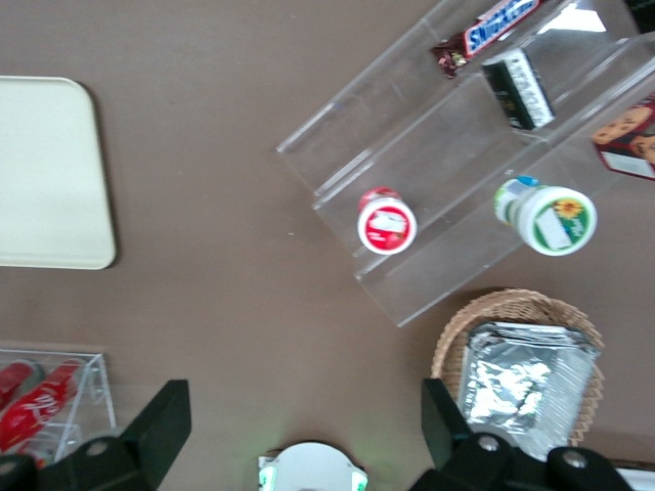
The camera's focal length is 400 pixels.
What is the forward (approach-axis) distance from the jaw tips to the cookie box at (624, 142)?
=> ~18.6 cm
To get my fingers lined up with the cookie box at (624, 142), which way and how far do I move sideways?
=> Right: 25.1 cm
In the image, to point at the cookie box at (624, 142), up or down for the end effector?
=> Up
